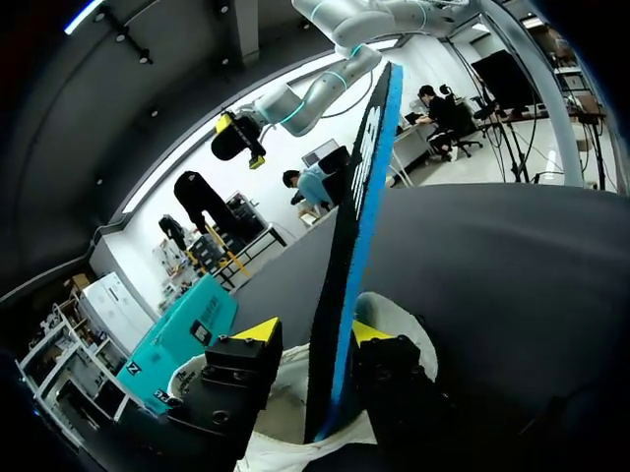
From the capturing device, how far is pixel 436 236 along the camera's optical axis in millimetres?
302

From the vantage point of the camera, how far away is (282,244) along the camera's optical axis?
3.077 meters

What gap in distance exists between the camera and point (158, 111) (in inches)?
80.92

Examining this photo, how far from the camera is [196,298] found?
482mm

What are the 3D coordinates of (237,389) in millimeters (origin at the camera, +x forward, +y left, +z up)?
(59, 28, -55)

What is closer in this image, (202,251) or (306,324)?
(306,324)

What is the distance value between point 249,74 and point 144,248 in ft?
11.212

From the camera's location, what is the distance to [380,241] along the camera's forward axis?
0.421 meters

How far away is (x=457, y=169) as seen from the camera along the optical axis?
222.0cm

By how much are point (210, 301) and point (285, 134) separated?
3.054 m

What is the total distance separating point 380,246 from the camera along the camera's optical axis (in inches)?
15.91

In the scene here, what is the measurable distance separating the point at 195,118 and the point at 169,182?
113.8 cm

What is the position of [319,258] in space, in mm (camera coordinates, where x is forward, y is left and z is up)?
(570, -16, -47)

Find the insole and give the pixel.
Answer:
(356, 226)

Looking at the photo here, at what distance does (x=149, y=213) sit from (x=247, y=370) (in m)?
3.925

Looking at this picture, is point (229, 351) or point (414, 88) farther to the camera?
point (414, 88)

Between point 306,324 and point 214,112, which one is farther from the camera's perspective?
point 214,112

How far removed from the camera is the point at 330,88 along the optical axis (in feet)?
1.686
